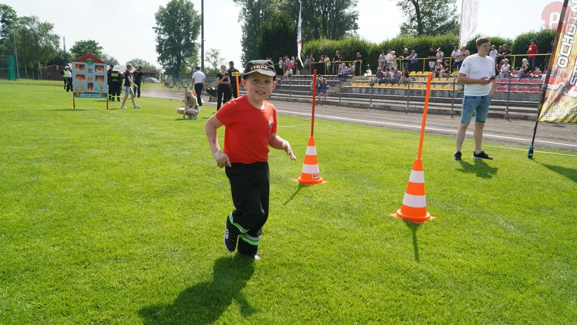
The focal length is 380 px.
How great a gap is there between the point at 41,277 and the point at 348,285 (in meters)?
2.39

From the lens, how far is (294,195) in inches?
203

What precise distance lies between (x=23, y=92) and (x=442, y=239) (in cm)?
3482

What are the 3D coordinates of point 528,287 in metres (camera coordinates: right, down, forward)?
(1.86, 0.97, 2.93)

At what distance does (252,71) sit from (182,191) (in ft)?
8.98

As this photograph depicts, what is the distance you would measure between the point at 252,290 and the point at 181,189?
9.14 feet

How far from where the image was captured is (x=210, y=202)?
4.75 meters

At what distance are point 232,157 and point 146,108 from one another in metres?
16.7

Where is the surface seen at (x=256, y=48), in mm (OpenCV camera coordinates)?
(-4443, -15769, 52438)

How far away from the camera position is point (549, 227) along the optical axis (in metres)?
4.06

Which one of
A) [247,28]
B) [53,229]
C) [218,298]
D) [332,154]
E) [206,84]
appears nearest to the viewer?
[218,298]

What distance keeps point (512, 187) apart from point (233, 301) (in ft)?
15.4

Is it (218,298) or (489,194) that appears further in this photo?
(489,194)

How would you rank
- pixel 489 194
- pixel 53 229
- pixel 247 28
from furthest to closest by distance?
pixel 247 28 → pixel 489 194 → pixel 53 229

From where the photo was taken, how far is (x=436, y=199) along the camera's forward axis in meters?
5.01

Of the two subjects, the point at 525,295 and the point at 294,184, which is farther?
the point at 294,184

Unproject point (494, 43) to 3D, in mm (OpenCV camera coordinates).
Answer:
(17182, -9944, 31469)

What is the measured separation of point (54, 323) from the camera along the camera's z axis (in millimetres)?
2426

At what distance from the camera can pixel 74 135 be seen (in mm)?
9562

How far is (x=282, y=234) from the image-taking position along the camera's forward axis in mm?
3855

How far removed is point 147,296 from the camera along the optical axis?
9.02 ft

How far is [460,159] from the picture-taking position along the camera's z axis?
7.21 metres

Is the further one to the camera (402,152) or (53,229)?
(402,152)
